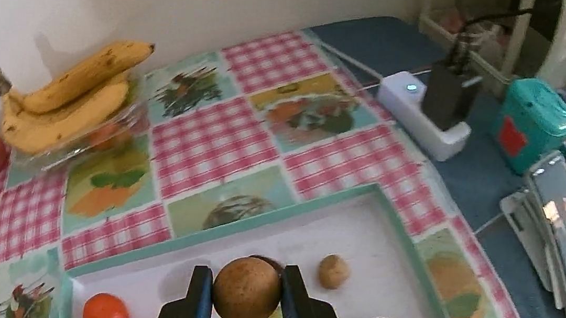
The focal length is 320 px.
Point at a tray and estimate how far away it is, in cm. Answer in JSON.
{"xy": [379, 239], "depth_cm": 25.3}
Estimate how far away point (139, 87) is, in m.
0.336
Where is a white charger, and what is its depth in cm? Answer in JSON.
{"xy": [423, 119], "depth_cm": 28.9}
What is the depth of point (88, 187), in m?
0.336
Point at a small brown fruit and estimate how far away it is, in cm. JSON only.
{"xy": [334, 271], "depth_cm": 22.6}
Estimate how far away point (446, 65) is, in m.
0.236
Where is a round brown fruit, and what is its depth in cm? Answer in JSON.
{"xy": [246, 290], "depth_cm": 10.2}
